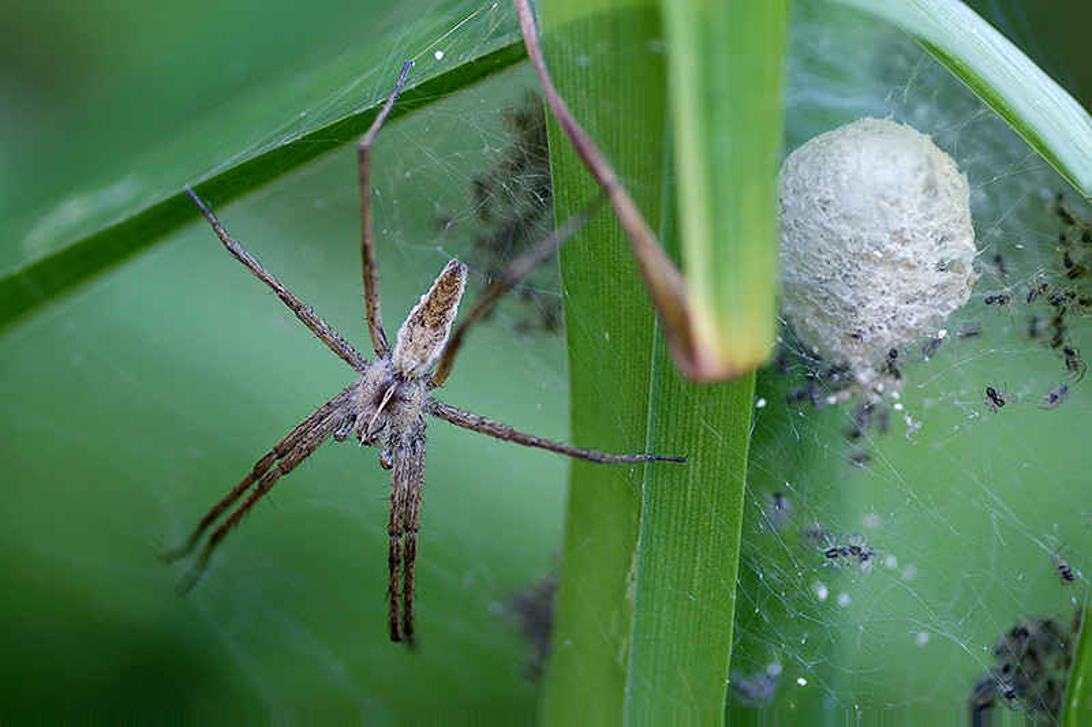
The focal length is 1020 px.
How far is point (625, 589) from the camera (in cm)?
4.8
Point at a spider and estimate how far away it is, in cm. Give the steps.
Position in the image: (381, 397)
Opposite edges: (393, 639), (410, 62)
Size in pixels = sqrt((410 - 393)^2 + (639 - 62)^2) = 577 px
Physical size ≈ 3.7 cm
Distance = focal length * physical size / size in pixels = 1020 * 3.7 / 577 = 6.5 cm
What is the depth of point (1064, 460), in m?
0.06
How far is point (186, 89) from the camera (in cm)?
7.4
